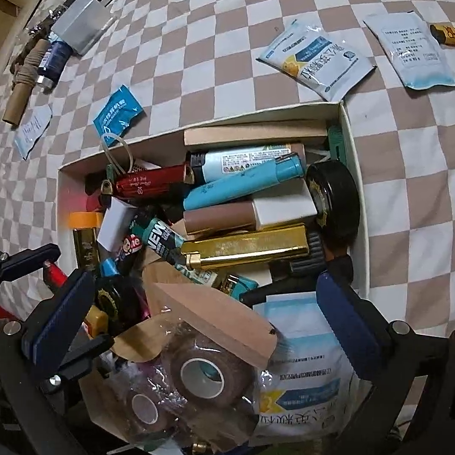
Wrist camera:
How much is the width of the yellow lighter at pixel 288,242, in centimeters?
1.8
How long does the yellow lighter at pixel 288,242 measure from end to end, in centimeters?
7.5
So how far away from us is the yellow lighter at pixel 288,242 in this picture, in centimeters?
14.9
